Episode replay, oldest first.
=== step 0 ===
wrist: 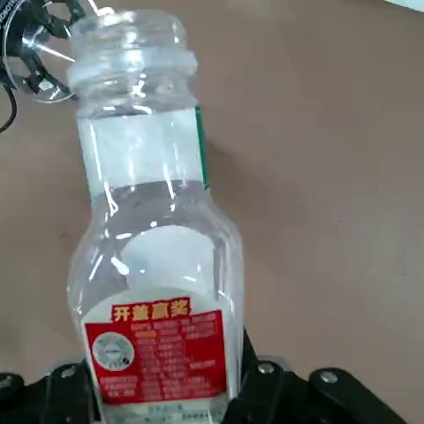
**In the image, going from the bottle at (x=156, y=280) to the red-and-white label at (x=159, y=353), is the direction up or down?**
Down

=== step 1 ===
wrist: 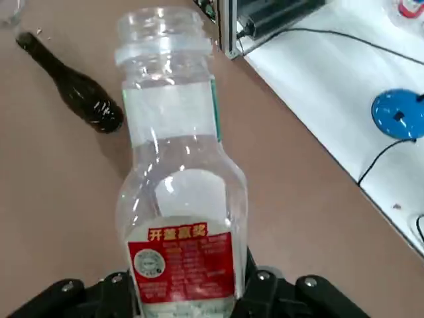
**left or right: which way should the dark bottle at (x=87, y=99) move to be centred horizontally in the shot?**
Right

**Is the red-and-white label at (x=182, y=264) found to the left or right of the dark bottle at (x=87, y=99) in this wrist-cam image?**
Right

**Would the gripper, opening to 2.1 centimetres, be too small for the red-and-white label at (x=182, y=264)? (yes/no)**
Yes

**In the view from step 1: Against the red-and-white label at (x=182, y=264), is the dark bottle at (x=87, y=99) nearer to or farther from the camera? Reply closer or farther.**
Farther

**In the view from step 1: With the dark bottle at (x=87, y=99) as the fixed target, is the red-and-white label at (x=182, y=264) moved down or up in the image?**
Up

